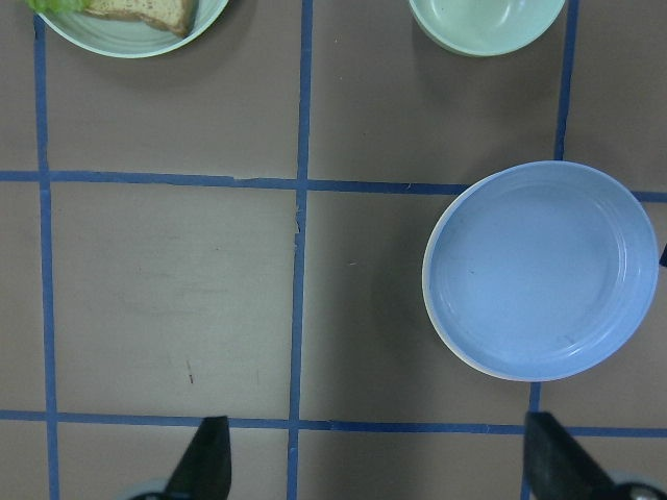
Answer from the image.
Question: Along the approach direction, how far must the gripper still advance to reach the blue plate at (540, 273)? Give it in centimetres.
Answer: For the fingertips to be even with the blue plate at (540, 273), the arm must advance 31.4 centimetres.

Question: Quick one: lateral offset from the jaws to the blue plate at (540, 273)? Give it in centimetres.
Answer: Laterally, the blue plate at (540, 273) lies away from the gripper tips by 18.8 centimetres to the right.

